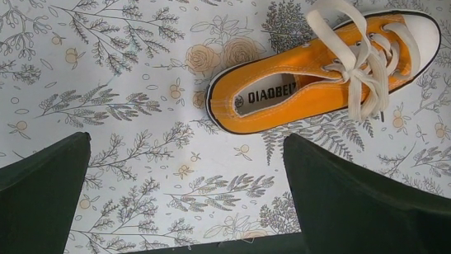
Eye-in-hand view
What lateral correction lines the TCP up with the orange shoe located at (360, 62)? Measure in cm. Estimate: 13.3 cm to the right.
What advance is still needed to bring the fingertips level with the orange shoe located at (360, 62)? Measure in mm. Approximately 98 mm.
